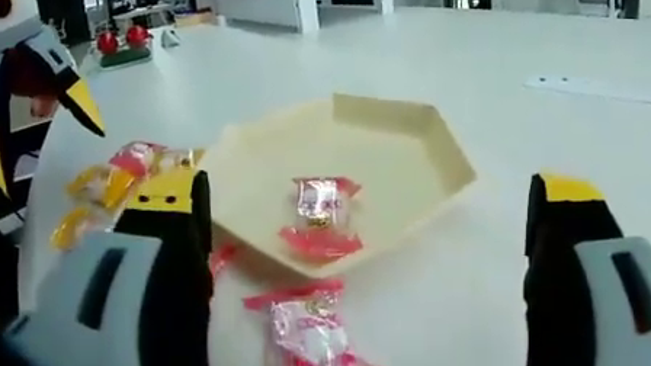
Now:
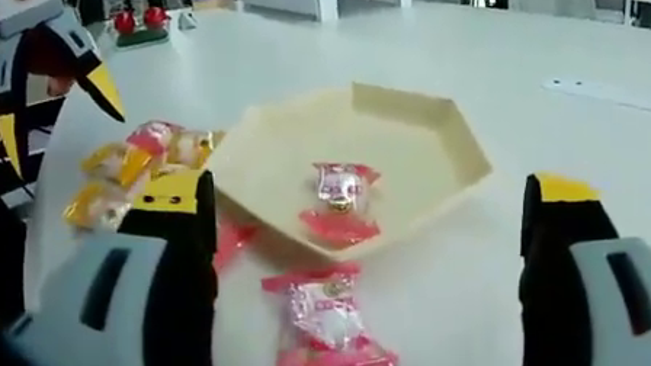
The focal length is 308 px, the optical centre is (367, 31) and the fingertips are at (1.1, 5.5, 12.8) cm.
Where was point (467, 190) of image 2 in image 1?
[452, 198]
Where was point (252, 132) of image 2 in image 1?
[229, 152]
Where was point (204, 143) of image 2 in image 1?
[185, 161]
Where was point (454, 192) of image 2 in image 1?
[438, 200]
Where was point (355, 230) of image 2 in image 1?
[336, 245]
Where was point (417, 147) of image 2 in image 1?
[401, 156]
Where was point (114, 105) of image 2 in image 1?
[94, 121]
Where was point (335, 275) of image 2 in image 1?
[317, 292]
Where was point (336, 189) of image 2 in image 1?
[314, 205]
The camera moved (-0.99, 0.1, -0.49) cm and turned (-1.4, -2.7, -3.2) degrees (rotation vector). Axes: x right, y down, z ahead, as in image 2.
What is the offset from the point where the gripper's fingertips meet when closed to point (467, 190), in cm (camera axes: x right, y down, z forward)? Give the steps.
In image 1: (452, 198)
Lens distortion: too large to triangulate
Depth by eye: about 15.1 cm
Right of the camera: about 5.6 cm
Down from the camera: about 9.1 cm
Offset = (right, down, depth) - fingertips = (5.6, 9.1, 15.1) - (1.1, 5.5, 12.8) = (4.5, 3.6, 2.3) cm
Between the fingers? no
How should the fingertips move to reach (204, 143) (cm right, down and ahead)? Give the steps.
In image 1: (185, 161)
Lens distortion: too large to triangulate
Depth by eye: about 22.5 cm
Right of the camera: about -14.1 cm
Down from the camera: about 9.6 cm
Offset = (right, down, depth) - fingertips = (-14.1, 9.6, 22.5) - (1.1, 5.5, 12.8) = (-15.2, 4.1, 9.7) cm
Between the fingers? no
